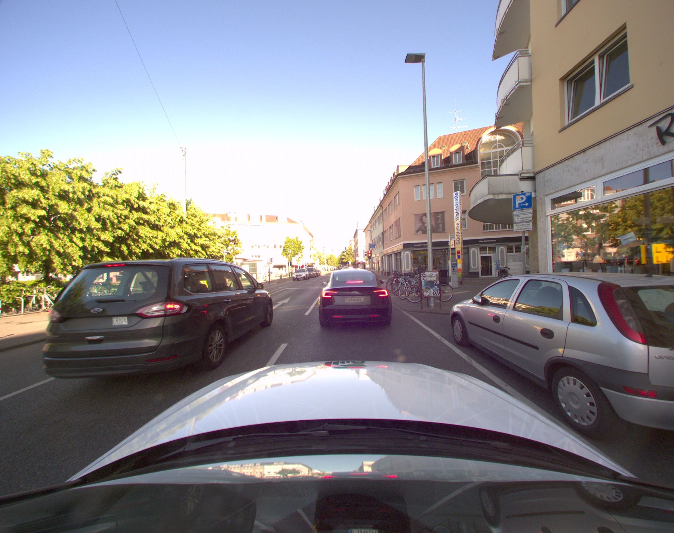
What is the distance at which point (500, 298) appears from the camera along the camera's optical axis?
365cm

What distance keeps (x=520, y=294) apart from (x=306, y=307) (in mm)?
7333

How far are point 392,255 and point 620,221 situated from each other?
22.5 metres

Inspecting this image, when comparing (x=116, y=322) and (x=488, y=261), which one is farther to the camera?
(x=488, y=261)

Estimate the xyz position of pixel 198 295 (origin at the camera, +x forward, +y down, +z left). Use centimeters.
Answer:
(373, 45, 213)

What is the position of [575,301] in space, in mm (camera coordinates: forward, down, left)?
(2493, 359, -2313)

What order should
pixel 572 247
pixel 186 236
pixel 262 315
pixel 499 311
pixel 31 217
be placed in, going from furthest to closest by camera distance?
pixel 186 236 > pixel 31 217 > pixel 572 247 > pixel 262 315 > pixel 499 311

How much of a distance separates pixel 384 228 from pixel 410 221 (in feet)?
37.6

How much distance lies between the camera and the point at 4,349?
18.8 ft

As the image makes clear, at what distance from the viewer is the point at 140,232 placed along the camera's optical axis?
563 inches

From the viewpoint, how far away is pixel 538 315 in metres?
2.83

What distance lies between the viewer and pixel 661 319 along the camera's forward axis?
2.14m

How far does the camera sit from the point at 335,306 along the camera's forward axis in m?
5.84

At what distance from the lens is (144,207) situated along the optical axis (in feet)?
49.6

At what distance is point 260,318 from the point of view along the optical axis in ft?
19.7

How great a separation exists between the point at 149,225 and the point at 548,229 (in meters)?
20.2

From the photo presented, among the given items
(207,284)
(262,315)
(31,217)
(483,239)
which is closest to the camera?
(207,284)

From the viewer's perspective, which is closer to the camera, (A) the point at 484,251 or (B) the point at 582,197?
(B) the point at 582,197

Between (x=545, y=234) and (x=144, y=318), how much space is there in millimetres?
10541

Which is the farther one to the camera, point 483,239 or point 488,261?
point 488,261

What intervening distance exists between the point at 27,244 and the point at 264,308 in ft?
35.6

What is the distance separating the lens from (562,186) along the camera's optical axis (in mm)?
7537

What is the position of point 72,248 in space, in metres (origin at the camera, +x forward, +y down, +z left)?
(11.02, -0.69, 11.76)
